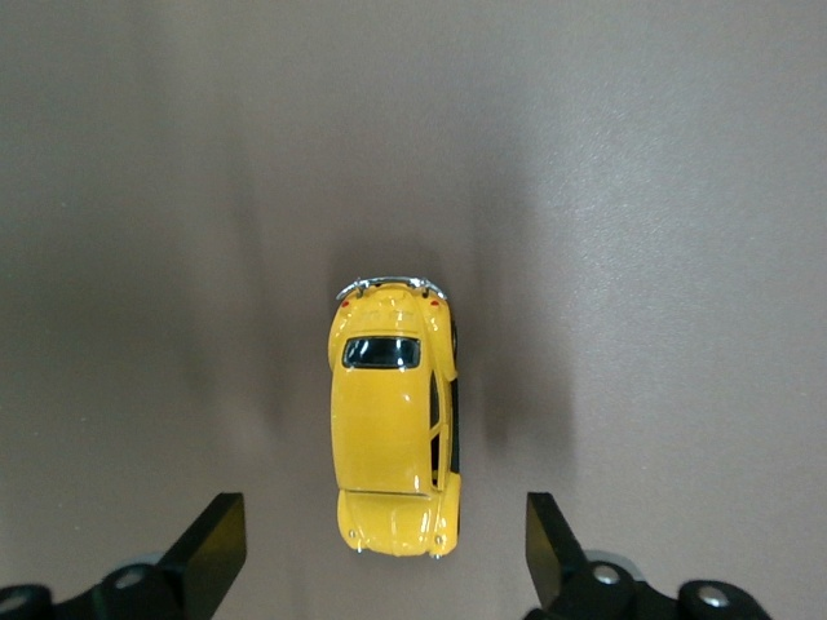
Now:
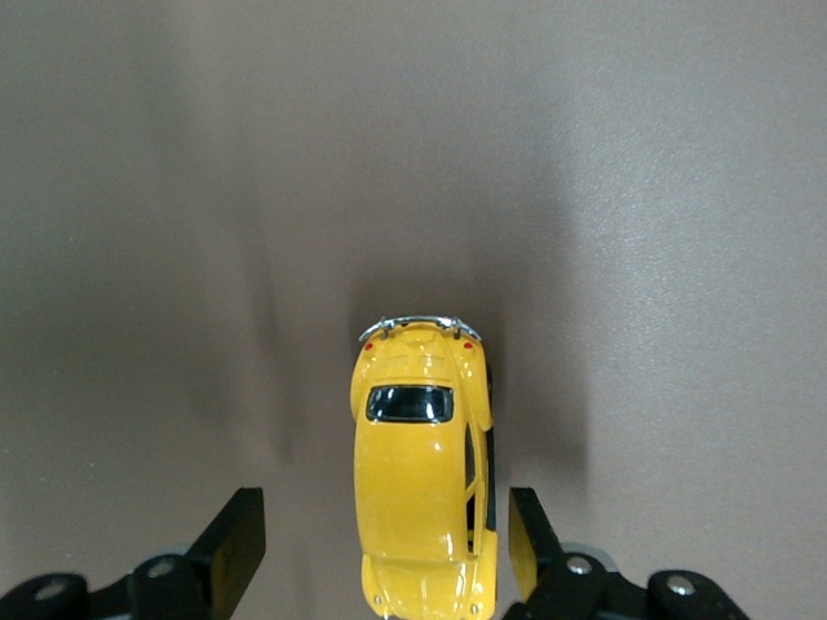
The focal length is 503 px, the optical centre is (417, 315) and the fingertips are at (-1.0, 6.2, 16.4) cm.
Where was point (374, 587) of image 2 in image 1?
[348, 522]
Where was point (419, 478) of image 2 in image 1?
[388, 417]
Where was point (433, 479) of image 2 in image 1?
[401, 419]
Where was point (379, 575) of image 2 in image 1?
[353, 510]
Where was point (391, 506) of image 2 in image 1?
[363, 443]
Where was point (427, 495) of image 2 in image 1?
[395, 432]
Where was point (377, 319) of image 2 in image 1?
[353, 280]
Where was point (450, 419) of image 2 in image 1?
[417, 365]
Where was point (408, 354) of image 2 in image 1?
[381, 310]
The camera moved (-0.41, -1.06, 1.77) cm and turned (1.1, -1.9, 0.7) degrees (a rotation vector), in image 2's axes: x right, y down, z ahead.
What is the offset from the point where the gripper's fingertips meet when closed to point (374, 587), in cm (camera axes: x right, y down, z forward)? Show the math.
Match in image 1: (348, 522)
Lens distortion: small
Without the rotation = (348, 522) rotated by (-1.1, 1.9, -0.7) degrees = (367, 533)
Shift in y = 533 - 587 = -54 px
Pixels from centre = 533 - 315 = 218 px
Depth = (focal length × move down - pixels from centre × move ahead) / shift = (503 × (-1.06) - 218 × 1.77) / (-54) = (-533.18 - 385.86) / (-54) = -919.04 / (-54) = 17.0 cm
Right of the camera = (x - centre x) × depth / focal length = (374 - 417) × 17.0 / 503 = -1.5 cm
Down from the camera = (y - centre y) × depth / focal length = (587 - 315) × 17.0 / 503 = 9.2 cm
Offset = (right, down, depth) - fingertips = (-1.5, 9.2, 17.0) - (-1.0, 6.2, 16.4) = (-0.5, 3.0, 0.6) cm
Between the fingers? no
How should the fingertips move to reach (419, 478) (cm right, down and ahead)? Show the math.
Match in image 1: (388, 417)
Lens distortion: small
Without the rotation = (388, 417) rotated by (-1.1, 1.9, -0.7) degrees = (406, 427)
Shift in y = 427 - 478 = -51 px
Pixels from centre = 427 - 315 = 112 px
Depth = (focal length × move down - pixels from centre × move ahead) / shift = (503 × (-1.06) - 112 × 1.77) / (-51) = (-533.18 - 198.24) / (-51) = -731.42 / (-51) = 14.3 cm
Right of the camera = (x - centre x) × depth / focal length = (419 - 417) × 14.3 / 503 = 0.1 cm
Down from the camera = (y - centre y) × depth / focal length = (478 - 315) × 14.3 / 503 = 4.6 cm
Offset = (right, down, depth) - fingertips = (0.1, 4.6, 14.3) - (-1.0, 6.2, 16.4) = (1.1, -1.6, -2.1) cm
Between the fingers? maybe
